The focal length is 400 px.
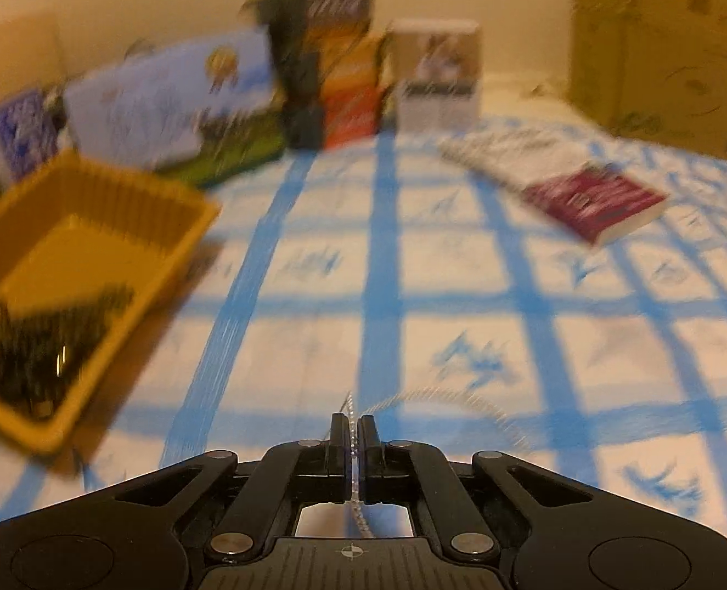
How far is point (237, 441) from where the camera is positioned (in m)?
0.22

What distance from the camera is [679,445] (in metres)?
0.19

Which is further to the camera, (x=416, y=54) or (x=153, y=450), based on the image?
(x=416, y=54)

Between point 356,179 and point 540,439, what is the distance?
0.37 meters

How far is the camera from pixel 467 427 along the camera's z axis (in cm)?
22.0

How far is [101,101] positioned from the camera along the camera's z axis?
1.142ft

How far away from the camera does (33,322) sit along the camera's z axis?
0.24 m

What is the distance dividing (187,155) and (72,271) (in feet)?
0.70

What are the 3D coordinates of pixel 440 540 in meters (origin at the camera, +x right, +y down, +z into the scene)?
(0.012, 0.038, 0.055)

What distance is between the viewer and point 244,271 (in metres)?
0.35

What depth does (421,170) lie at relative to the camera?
1.642ft

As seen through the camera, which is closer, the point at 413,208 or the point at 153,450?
the point at 153,450

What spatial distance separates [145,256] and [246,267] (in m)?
0.11

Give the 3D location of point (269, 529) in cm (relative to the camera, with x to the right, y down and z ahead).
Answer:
(-1.5, 3.8, 5.8)

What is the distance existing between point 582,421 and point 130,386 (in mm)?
303

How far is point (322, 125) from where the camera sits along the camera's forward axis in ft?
1.83

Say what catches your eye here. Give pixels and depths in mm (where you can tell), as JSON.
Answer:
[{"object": "blue-and-white checked cloth", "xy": [462, 288], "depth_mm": 316}, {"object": "dark beads", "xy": [40, 347], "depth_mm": 230}, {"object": "tray", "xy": [95, 210], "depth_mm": 363}, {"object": "thin silvery chain", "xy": [439, 395]}]

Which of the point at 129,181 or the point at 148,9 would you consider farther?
the point at 148,9
